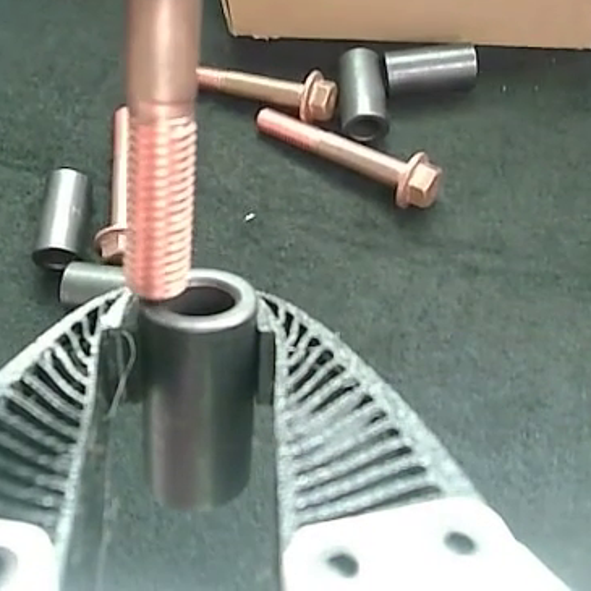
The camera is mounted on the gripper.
> Could you tell me whether the black sleeve near (198, 399) would fit into a gap 35 millimetres wide? (yes/no)
yes
> What's the real length of the black sleeve near (198, 399), longest dimension? Report lengths in mm. Leave out the unit.
43
